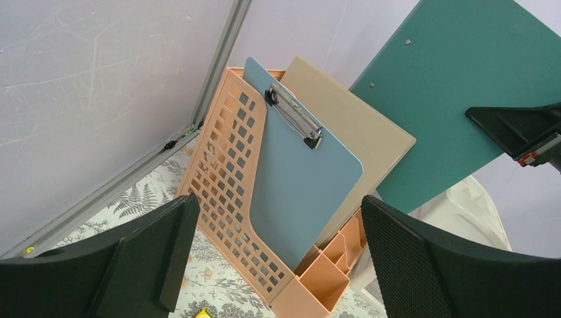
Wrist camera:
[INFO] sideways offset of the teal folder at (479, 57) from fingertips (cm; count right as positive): +26
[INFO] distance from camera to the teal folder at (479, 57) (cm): 37
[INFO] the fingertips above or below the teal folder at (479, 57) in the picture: below
